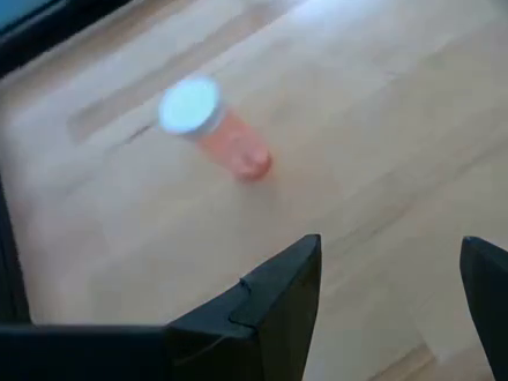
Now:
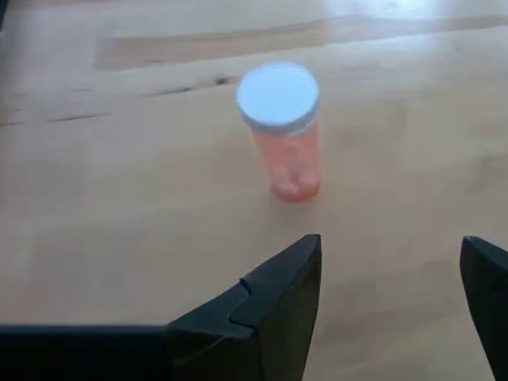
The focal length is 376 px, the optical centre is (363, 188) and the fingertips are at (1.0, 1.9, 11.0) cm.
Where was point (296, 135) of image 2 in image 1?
[213, 131]
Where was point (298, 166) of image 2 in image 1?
[246, 150]
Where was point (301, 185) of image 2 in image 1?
[257, 164]
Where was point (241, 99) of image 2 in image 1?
[166, 121]
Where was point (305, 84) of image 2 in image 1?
[207, 90]
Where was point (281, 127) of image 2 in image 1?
[195, 131]
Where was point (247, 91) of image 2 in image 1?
[168, 113]
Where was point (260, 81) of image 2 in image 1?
[175, 101]
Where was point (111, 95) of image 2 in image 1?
[94, 157]
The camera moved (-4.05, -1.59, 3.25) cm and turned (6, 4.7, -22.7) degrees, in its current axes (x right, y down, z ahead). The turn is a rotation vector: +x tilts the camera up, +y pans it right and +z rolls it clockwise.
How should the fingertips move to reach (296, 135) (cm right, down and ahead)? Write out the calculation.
Same point in image 1: (213, 131)
Lens distortion: small
Corrected for the turn = (213, 131) rotated by (-6, -4.7, 22.7) degrees = (207, 108)
Shift in x = 207 - 296 = -89 px
Pixels from centre = 207 - 363 = -156 px
Depth = (focal length · move right - pixels from centre · move ahead) / shift = (376 · (-4.05) - (-156) · 3.25) / (-89) = (-1522.8 - (-507)) / (-89) = -1015.8 / (-89) = 11.4 cm
Right of the camera = (x - centre x) · depth / focal length = (296 - 363) · 11.4 / 376 = -2.0 cm
Down from the camera = (y - centre y) · depth / focal length = (135 - 188) · 11.4 / 376 = -1.6 cm
Offset = (right, down, depth) - fingertips = (-2.0, -1.6, 11.4) - (1.0, 1.9, 11.0) = (-3.0, -3.5, 0.4) cm
Would closing now pinch that exact spot? no
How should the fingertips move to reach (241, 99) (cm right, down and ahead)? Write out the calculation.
Same point in image 1: (166, 121)
Lens distortion: small
Corrected for the turn = (166, 121) rotated by (-6, -4.7, 22.7) degrees = (166, 80)
Shift in x = 166 - 241 = -75 px
Pixels from centre = 166 - 363 = -197 px
Depth = (focal length · move right - pixels from centre · move ahead) / shift = (376 · (-4.05) - (-197) · 3.25) / (-75) = (-1522.8 - (-640.25)) / (-75) = -882.55 / (-75) = 11.8 cm
Right of the camera = (x - centre x) · depth / focal length = (241 - 363) · 11.8 / 376 = -3.8 cm
Down from the camera = (y - centre y) · depth / focal length = (99 - 188) · 11.8 / 376 = -2.8 cm
Offset = (right, down, depth) - fingertips = (-3.8, -2.8, 11.8) - (1.0, 1.9, 11.0) = (-4.8, -4.7, 0.8) cm
Would closing now pinch that exact spot? no
